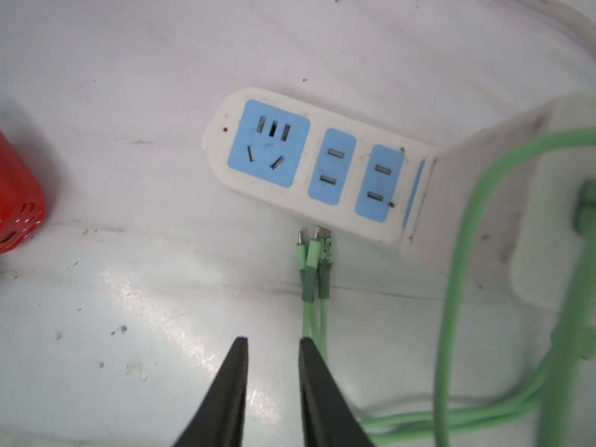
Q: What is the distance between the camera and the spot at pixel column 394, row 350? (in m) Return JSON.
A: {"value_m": 0.155}
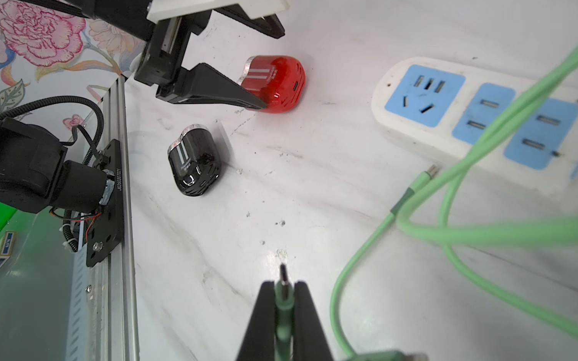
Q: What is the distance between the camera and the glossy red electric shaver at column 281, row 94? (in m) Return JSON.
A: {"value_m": 0.219}
